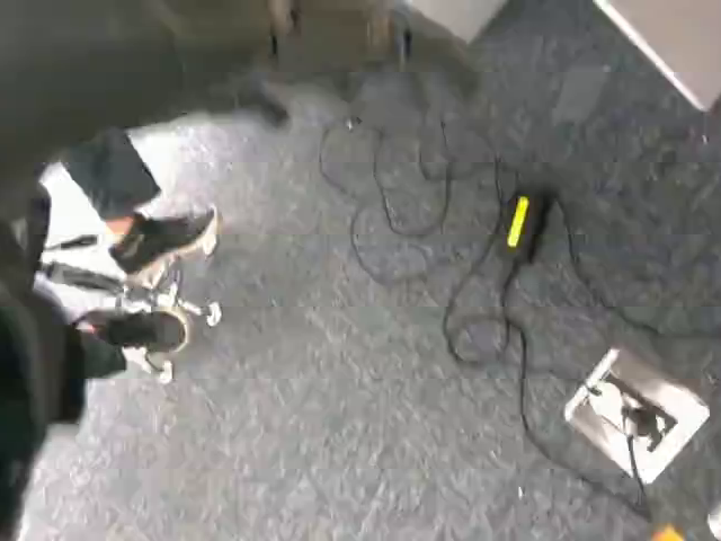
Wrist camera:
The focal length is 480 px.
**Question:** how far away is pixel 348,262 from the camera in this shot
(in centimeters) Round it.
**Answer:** That's 94 centimeters.

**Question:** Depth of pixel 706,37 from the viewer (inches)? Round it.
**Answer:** 23 inches.

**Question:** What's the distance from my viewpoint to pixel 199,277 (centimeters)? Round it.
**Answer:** The depth is 120 centimeters.

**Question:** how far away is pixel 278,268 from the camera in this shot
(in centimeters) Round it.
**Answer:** About 105 centimeters from the camera.

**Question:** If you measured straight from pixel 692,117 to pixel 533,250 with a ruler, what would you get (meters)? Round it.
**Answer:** It's about 0.27 meters.

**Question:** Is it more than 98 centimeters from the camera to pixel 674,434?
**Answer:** No

